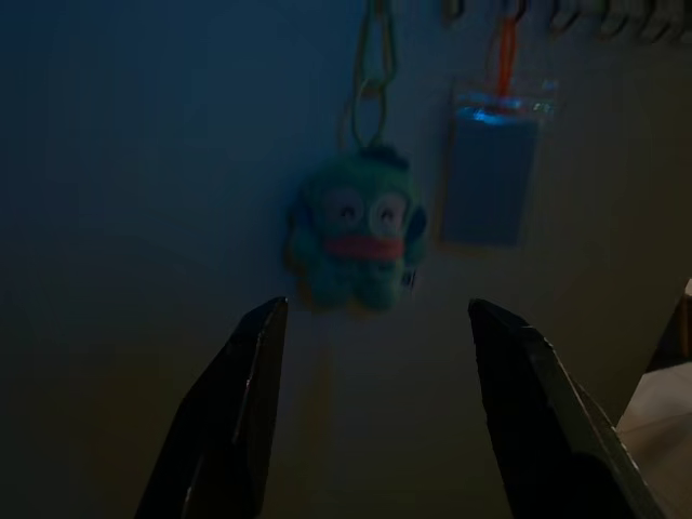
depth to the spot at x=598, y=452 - 0.06 m
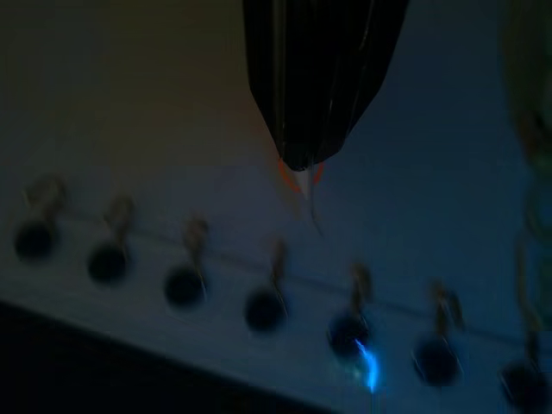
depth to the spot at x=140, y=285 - 0.18 m
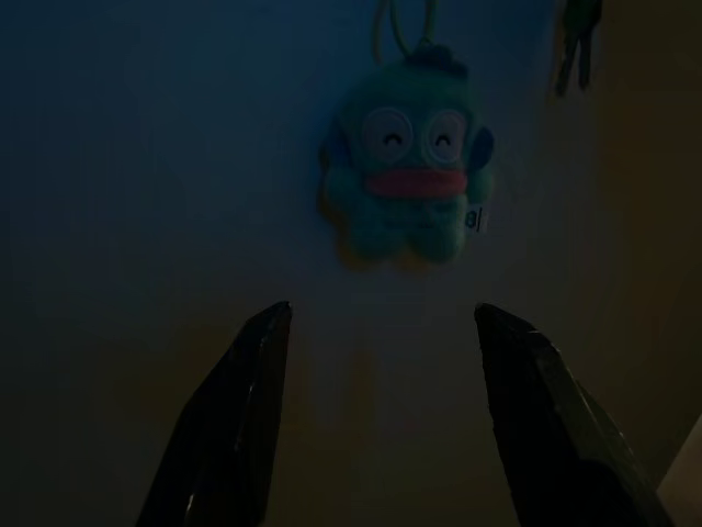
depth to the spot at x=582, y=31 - 0.24 m
